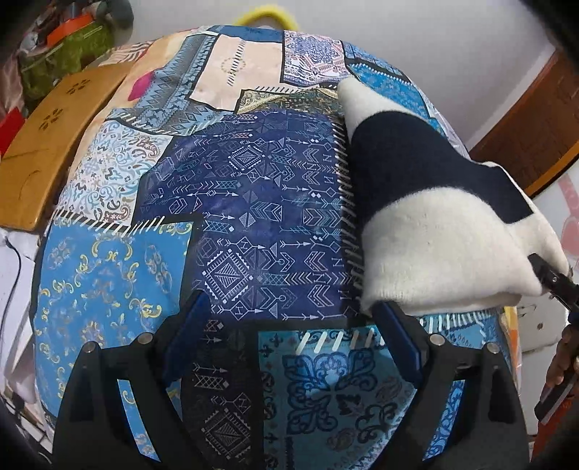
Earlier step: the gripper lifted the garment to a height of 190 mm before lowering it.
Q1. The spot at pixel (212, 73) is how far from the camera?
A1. Roughly 34.8 centimetres

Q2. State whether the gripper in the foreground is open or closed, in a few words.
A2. It is open.

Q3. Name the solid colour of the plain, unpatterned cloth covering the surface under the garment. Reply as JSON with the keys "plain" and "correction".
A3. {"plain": false, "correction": "The cloth is not plain; it has a patchwork print with many patterns, largely in blue."}

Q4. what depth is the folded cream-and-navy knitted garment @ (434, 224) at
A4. Roughly 10.2 centimetres

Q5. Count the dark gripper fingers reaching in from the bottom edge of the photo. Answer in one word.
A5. Two

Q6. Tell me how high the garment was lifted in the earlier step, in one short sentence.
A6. The garment was lifted to a height of 190 mm.

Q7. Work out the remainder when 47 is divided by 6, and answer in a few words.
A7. The remainder is 5.

